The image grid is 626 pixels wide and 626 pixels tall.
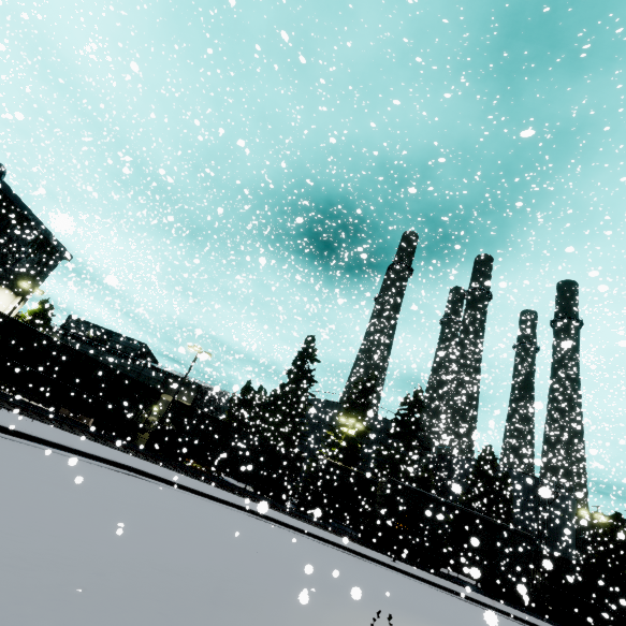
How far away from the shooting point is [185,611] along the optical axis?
12.5ft

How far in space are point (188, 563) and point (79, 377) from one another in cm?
2207

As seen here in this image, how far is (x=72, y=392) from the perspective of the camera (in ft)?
73.4

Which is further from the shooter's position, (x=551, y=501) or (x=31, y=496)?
(x=551, y=501)

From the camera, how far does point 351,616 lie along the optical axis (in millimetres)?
6429

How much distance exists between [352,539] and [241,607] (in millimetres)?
23674

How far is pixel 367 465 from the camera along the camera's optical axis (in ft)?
133

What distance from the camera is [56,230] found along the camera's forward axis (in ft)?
8.26

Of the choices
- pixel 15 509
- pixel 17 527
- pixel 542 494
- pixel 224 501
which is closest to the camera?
pixel 17 527

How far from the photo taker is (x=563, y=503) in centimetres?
4239

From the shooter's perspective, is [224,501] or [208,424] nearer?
[224,501]

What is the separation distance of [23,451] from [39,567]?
7386mm

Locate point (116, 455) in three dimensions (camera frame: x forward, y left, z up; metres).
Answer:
(14.68, 8.65, -6.32)

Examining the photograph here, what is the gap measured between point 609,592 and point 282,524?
2527 centimetres

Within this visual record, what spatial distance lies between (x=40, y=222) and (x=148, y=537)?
40514mm

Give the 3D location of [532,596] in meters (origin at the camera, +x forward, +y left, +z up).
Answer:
(23.18, -14.75, -19.26)

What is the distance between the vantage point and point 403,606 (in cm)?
976

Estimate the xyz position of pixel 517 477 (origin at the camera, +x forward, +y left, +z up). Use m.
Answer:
(42.87, -25.21, -20.57)

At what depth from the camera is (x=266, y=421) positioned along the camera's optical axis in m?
43.0

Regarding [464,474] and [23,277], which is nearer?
[23,277]

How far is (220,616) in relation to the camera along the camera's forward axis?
4028mm

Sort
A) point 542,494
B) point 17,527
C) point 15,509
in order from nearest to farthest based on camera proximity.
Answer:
1. point 17,527
2. point 15,509
3. point 542,494

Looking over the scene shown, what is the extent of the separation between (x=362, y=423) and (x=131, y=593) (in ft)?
115
